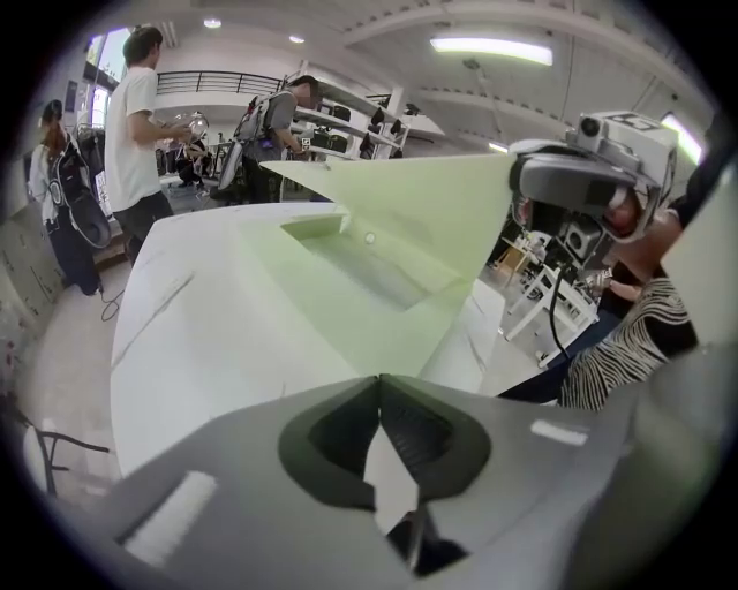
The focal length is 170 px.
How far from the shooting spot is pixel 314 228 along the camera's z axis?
0.33 meters

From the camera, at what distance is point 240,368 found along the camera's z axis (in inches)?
5.27

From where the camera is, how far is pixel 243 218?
367mm

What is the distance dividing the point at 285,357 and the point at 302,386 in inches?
1.38

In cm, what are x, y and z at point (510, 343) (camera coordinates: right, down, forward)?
(144.4, 53.8, 152.2)

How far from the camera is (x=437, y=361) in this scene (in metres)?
0.21

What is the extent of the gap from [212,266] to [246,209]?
0.31m

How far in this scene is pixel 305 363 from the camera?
0.527ft

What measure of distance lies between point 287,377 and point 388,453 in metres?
0.11

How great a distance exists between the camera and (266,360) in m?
0.15

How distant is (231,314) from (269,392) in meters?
0.11

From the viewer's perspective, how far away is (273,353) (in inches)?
6.20

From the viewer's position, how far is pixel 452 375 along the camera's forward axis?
7.78 inches

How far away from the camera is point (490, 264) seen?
2988mm

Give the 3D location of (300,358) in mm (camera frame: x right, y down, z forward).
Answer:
(-74, 67, 163)

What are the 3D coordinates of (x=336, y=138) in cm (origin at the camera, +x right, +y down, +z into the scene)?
(-51.4, -213.5, 190.2)

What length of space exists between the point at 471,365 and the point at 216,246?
18.73 inches

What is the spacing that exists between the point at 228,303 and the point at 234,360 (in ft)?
0.27
